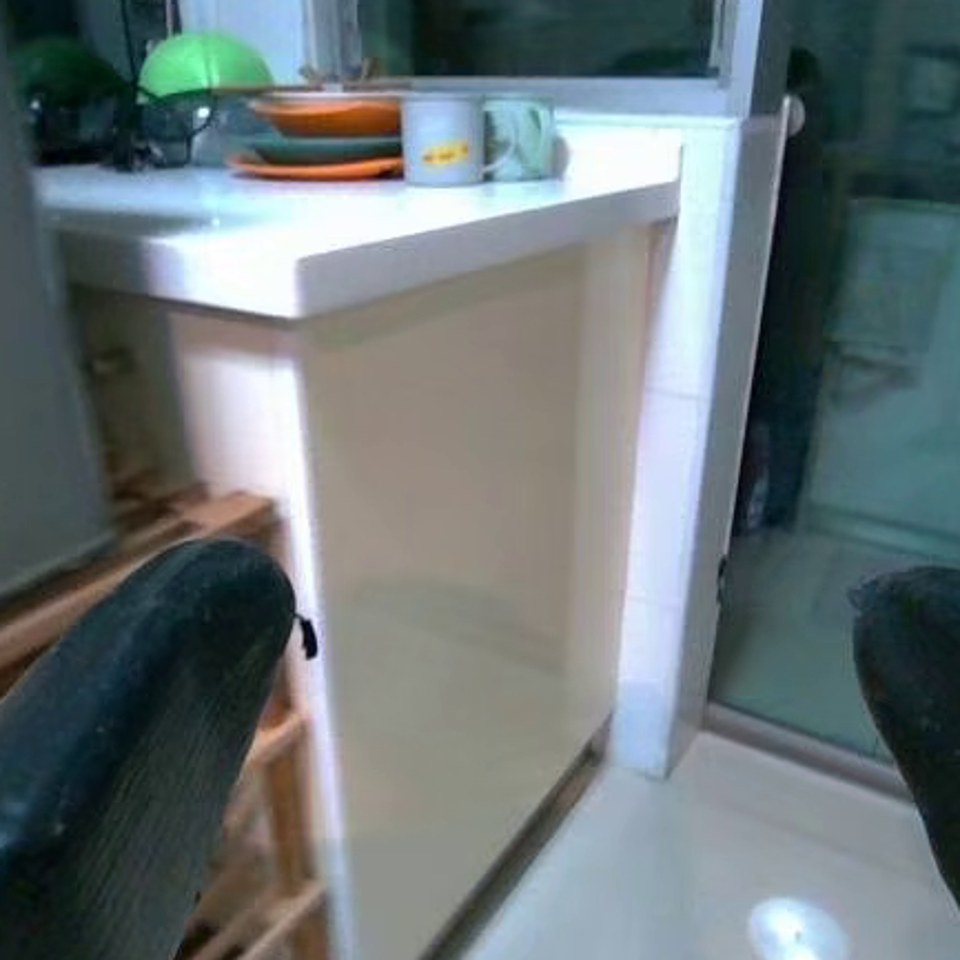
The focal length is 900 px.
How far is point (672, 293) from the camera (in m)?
0.920
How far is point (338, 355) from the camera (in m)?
0.574
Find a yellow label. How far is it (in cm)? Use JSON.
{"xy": [442, 154], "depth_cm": 84.3}
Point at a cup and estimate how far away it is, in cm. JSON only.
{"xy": [519, 125], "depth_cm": 85.9}
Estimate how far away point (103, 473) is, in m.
0.514
